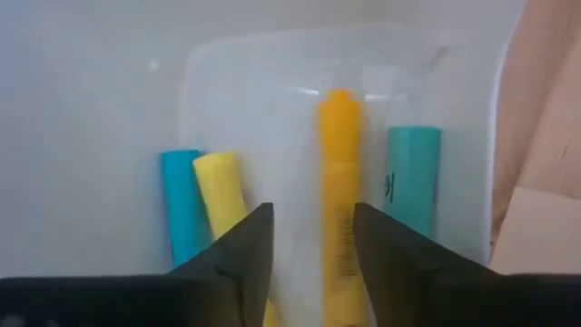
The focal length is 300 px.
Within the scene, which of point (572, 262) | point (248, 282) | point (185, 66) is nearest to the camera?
point (248, 282)

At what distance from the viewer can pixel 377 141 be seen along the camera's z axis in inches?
5.06

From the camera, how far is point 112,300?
0.114 ft

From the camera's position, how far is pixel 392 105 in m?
0.128

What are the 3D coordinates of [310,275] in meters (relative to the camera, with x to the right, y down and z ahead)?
(0.011, 0.053, 0.140)

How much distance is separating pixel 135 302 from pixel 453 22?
0.142 meters

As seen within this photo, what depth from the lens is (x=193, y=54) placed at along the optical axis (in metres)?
0.157

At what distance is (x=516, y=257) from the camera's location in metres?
0.117

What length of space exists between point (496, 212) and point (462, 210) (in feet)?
0.040

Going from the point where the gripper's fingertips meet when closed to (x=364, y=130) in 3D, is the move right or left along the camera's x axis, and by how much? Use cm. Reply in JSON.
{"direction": "right", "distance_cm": 2.3}

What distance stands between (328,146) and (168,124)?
0.091 meters

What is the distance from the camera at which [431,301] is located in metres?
0.059

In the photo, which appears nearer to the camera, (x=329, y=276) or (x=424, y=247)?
(x=424, y=247)

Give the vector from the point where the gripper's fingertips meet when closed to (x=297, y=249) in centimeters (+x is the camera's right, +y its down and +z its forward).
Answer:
(-0.6, 2.2, 3.3)

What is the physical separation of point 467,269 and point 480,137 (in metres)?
0.078

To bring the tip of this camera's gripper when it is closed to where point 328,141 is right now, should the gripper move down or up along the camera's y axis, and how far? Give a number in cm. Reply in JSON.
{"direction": "up", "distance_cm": 2.8}

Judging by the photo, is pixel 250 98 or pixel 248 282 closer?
pixel 248 282

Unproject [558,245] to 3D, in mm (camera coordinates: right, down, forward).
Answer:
(105, 31, 113)

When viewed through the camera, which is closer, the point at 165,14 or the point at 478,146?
the point at 478,146

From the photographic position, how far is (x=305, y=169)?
14.0 centimetres

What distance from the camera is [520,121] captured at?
0.114 m

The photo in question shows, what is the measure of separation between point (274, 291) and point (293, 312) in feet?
0.045

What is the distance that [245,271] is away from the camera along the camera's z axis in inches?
2.42

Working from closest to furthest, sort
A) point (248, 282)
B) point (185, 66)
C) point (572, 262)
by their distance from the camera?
point (248, 282)
point (572, 262)
point (185, 66)

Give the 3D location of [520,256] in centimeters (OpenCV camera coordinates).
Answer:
(9.3, 3.7, 11.7)

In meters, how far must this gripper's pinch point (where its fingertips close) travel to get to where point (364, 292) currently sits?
0.041
